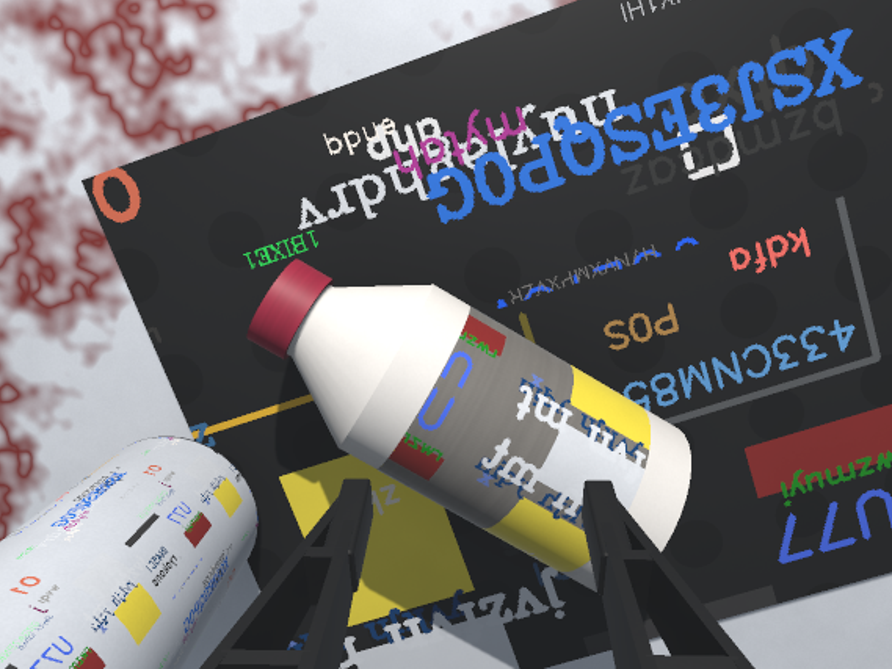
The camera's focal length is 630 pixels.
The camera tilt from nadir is 14 degrees.
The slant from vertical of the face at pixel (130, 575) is 0 degrees.
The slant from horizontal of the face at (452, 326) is 58 degrees.
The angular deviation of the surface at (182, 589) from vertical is 0 degrees.
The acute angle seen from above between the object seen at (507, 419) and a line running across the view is 30 degrees.
